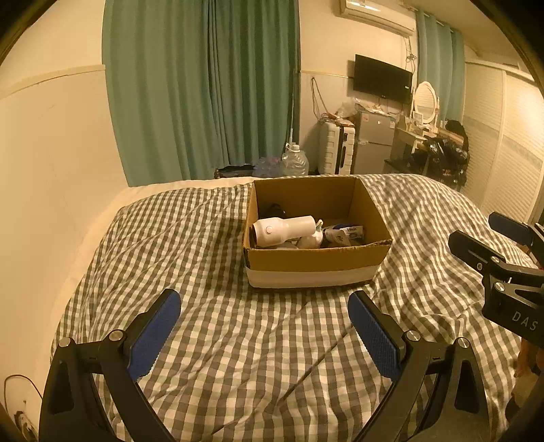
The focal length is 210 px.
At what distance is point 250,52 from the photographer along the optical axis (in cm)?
121.7

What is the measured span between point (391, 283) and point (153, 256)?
441 millimetres

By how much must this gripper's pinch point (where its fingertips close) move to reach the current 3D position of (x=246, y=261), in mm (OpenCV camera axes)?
(-25, 7, 153)

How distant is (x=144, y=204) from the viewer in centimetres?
50.9

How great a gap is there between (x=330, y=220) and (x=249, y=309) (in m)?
0.27

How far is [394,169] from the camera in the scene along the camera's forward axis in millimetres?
1572

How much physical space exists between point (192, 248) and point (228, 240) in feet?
0.24

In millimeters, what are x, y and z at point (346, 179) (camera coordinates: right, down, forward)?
(165, -104, 392)

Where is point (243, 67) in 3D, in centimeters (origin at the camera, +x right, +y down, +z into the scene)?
(-17.7, -131.9, 130.5)

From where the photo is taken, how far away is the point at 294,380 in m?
0.20

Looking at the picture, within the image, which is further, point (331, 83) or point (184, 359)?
point (331, 83)

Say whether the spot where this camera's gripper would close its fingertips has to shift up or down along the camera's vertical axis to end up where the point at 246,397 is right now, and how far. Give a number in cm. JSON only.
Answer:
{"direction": "down", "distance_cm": 15.1}

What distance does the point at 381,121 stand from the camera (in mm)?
1591

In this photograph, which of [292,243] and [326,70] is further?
[326,70]

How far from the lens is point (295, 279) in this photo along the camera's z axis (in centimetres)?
30.4

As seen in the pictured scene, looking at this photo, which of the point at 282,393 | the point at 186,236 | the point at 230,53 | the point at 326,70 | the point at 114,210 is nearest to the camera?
the point at 282,393

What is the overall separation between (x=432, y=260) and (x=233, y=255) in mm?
373

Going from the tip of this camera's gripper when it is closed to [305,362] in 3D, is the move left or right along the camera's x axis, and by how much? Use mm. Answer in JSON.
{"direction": "right", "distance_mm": 52}

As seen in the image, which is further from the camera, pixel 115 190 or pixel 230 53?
pixel 230 53

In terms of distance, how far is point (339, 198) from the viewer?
16.58 inches

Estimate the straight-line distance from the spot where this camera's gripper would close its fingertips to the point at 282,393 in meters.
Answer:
0.16

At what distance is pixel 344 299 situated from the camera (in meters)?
0.31

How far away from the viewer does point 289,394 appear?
18.7 cm

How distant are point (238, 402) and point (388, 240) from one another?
28.3 centimetres

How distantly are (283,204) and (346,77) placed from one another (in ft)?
7.06

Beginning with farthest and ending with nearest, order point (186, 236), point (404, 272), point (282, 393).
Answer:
1. point (186, 236)
2. point (404, 272)
3. point (282, 393)

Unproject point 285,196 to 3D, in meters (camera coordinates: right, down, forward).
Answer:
(0.042, -0.070, 0.418)
